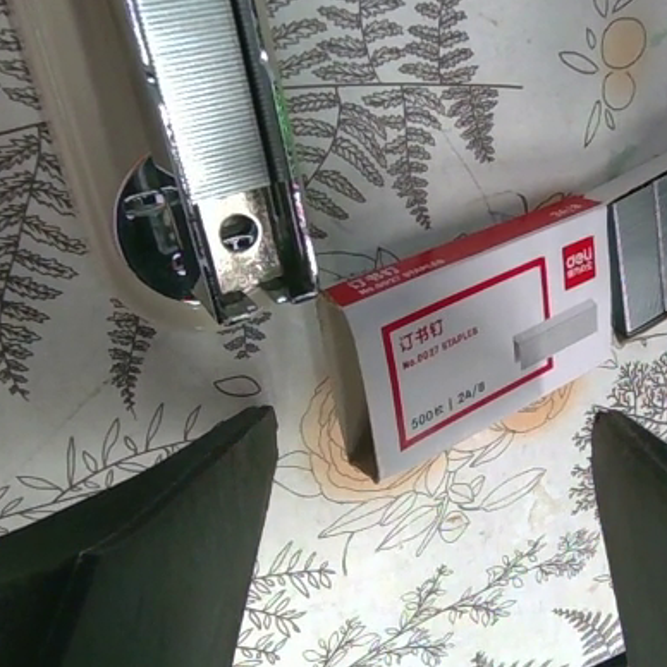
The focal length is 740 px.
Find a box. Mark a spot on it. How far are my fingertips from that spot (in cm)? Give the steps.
Where the fingertips would meet: at (434, 421), depth ≈ 14.9 cm
Box: at (465, 329), depth ≈ 14.4 cm
Ahead = object depth - fingertip depth = 14.4 - 14.9 = -0.5 cm
Right of the fingertips ≈ 0.6 cm
Down from the fingertips ≈ -1.8 cm
Total distance = √(ahead² + right² + down²) = √((-0.5)² + 0.6² + (-1.8)²) = 2.0 cm
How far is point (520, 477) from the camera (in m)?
0.196
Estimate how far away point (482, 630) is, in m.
0.211
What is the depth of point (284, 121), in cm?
10.0
